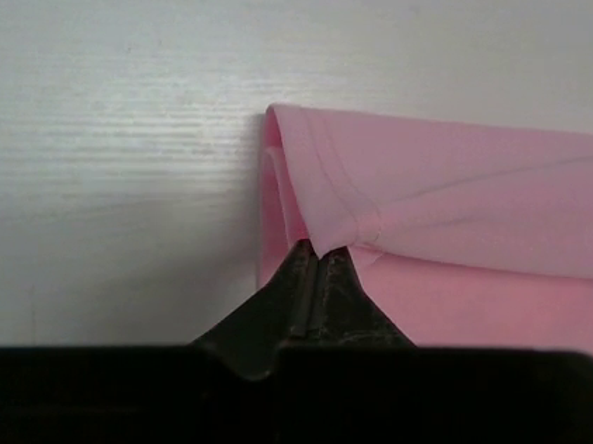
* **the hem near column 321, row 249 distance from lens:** 5.4in.
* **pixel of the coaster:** No coaster visible.
